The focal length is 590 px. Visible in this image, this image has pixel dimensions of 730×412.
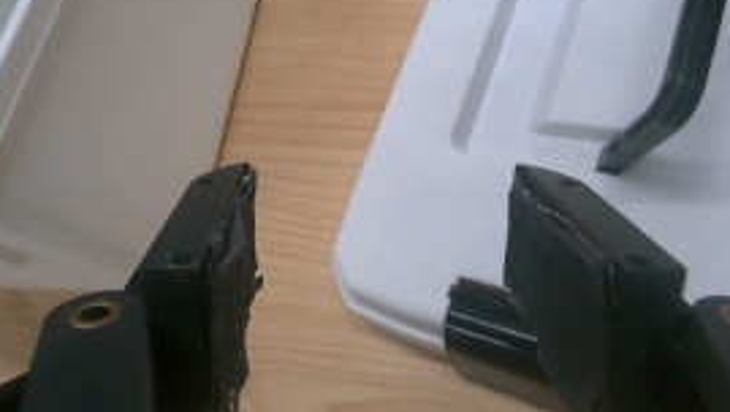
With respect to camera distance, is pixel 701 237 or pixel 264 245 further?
pixel 264 245

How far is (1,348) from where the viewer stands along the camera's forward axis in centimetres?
32.6

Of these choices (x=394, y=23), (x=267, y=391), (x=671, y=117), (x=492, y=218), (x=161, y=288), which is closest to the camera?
(x=161, y=288)

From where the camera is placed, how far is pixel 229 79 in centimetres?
31.6

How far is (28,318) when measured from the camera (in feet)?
1.068

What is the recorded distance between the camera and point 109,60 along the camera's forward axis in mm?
238

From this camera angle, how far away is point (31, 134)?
20.4cm

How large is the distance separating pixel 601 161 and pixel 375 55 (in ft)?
0.446

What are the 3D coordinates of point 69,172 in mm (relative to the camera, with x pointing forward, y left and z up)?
(220, 114, 13)

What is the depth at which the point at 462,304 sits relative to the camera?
7.52 inches

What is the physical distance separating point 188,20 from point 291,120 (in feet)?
0.235

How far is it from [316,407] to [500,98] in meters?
0.138

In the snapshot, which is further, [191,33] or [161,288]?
[191,33]

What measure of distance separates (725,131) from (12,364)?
0.348 metres

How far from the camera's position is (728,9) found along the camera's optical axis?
193 millimetres

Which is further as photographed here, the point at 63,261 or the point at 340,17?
the point at 340,17

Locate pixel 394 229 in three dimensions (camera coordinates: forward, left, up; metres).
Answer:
(0.213, -0.010, -0.008)

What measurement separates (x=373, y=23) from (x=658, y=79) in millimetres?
148

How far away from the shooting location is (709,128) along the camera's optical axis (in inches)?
7.11

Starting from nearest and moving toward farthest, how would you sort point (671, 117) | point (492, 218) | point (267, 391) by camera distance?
point (671, 117), point (492, 218), point (267, 391)

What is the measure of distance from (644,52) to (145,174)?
0.667 ft

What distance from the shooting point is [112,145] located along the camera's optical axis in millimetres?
239

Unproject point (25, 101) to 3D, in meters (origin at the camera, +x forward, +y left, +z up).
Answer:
(0.201, 0.121, 0.037)
